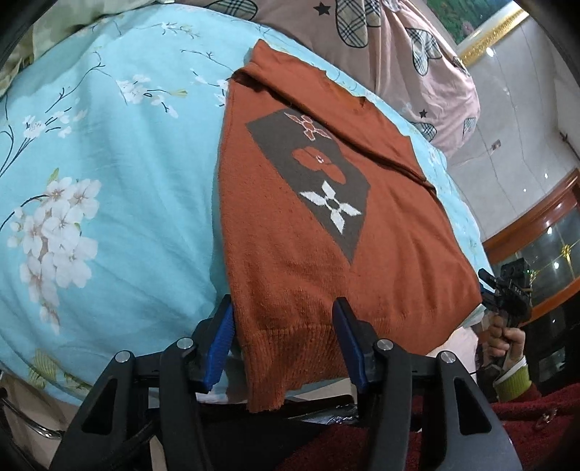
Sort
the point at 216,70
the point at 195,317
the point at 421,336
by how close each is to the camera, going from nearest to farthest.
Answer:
1. the point at 195,317
2. the point at 421,336
3. the point at 216,70

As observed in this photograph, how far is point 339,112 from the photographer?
35.8 centimetres

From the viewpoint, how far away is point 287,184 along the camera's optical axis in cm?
17.2

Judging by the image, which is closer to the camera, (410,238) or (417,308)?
(417,308)

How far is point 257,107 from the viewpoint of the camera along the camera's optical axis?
0.688 feet

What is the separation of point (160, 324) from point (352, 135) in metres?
0.36

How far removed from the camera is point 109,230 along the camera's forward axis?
0.09 m

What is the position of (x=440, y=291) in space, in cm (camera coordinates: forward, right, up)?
(23.2, 19.9, -6.3)

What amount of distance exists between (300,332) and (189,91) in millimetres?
232

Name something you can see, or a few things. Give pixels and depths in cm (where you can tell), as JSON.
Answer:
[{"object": "blue floral bed sheet", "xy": [109, 181], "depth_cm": 9.4}, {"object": "red garment", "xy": [526, 435]}, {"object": "small rust-orange knit sweater", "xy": [290, 232], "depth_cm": 14.9}]

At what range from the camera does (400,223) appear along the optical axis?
0.26m

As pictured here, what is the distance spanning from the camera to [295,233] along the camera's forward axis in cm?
15.0

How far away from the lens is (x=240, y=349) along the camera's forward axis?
0.11 meters

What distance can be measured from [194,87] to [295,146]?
128mm

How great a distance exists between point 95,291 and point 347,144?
0.34 m

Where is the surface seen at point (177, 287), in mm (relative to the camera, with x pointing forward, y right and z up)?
(98, -52, -22)

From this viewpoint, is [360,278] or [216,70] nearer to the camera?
[360,278]

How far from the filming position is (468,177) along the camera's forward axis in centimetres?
127.3
